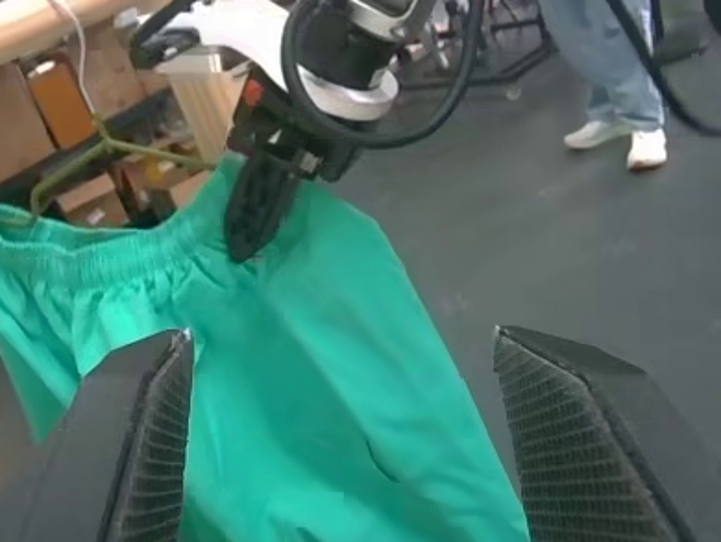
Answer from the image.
**I want to know how far the shorts at (305, 396) is from the camera. Answer in millimeters. No need to be exact.**
approx. 389 millimetres

**distance from the spot at (365, 520) to the spot at (357, 235)? Answer in millimeters. No need to be exact.**
approx. 159 millimetres

